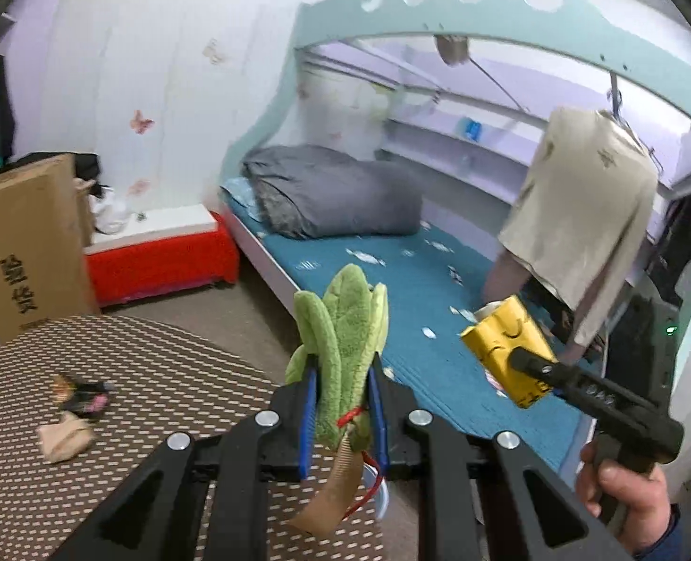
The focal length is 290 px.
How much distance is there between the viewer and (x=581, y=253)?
2.050ft

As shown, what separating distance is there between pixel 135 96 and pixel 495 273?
179.8cm

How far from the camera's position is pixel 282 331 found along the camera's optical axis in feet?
4.411

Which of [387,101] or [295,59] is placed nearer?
[295,59]

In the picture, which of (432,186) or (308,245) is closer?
(308,245)

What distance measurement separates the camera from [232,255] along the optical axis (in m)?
1.413

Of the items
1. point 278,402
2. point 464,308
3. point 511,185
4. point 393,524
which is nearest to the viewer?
point 278,402

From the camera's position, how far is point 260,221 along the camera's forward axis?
129.9 centimetres

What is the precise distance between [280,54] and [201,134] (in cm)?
63.3

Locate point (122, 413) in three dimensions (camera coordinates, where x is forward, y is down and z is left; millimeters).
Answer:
(204, 132, 224)

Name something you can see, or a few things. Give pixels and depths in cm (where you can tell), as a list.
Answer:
- green plush leafy toy (343, 323): 12.3 cm
- shirt (583, 210): 60.2 cm
- red stool (159, 261): 115.4 cm
- round patterned table (159, 385): 24.8 cm
- crumpled beige scrap (65, 438)
- dark wrapper (84, 392)

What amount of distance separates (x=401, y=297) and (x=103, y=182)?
1543 millimetres

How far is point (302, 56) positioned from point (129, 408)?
70.36 inches

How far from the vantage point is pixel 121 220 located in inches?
41.62

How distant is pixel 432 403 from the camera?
0.644m

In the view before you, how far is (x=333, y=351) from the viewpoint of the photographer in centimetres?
10.5

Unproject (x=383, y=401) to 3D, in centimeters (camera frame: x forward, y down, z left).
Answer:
(8.2, 3.7, -1.2)

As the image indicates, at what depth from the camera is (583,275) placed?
62.5 cm
